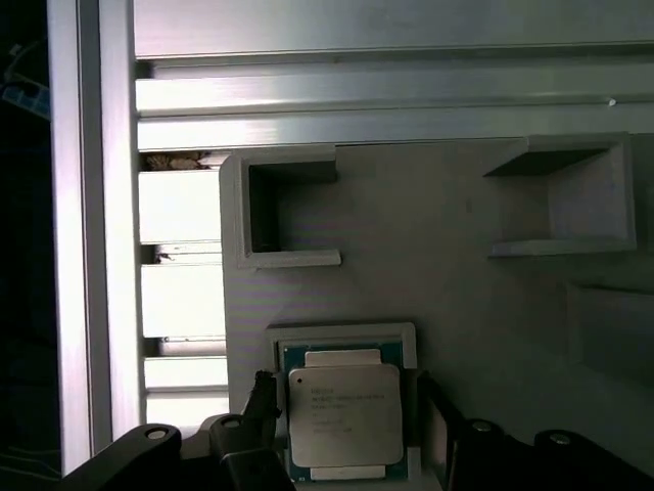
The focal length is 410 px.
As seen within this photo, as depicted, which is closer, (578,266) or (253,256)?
(253,256)

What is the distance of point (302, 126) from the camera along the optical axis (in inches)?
6.79

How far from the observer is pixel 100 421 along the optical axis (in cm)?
17.3

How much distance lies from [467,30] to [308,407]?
16.8cm

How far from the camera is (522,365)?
0.165m

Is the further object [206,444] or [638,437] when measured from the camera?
[638,437]

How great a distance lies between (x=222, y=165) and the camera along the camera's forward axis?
0.168m

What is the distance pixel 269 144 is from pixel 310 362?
9.2cm

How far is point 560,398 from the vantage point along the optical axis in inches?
6.48

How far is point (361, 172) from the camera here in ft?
0.544

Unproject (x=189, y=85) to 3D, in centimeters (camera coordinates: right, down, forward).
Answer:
(-5.8, -7.2, 17.3)

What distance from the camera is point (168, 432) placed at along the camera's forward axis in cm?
10.4

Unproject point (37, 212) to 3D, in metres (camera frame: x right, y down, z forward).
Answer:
(-0.721, -0.103, 1.003)

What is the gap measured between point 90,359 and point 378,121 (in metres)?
0.160

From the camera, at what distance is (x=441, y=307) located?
16.5 centimetres

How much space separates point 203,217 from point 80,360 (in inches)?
3.19

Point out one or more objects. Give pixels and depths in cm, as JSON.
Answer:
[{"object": "grey holder plate", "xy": [460, 234], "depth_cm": 16.5}, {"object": "cpu", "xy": [343, 419], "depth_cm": 15.1}, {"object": "box-shaped pocket", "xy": [290, 215], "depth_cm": 16.6}]
